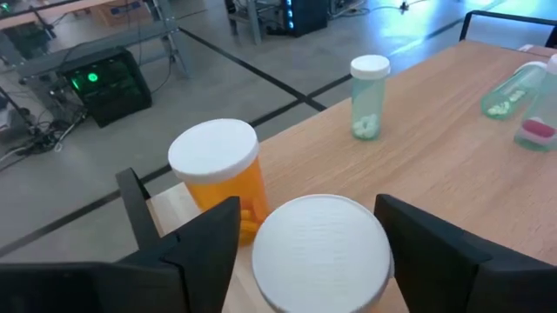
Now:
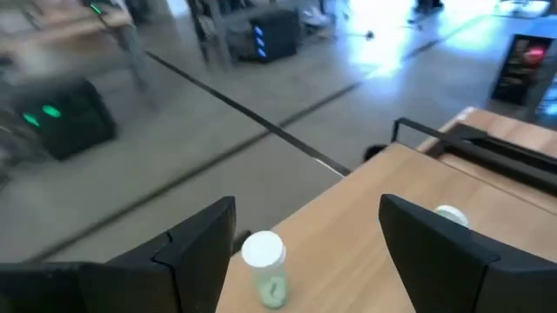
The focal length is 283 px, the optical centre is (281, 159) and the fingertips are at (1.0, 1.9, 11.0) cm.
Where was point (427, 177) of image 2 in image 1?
[498, 62]
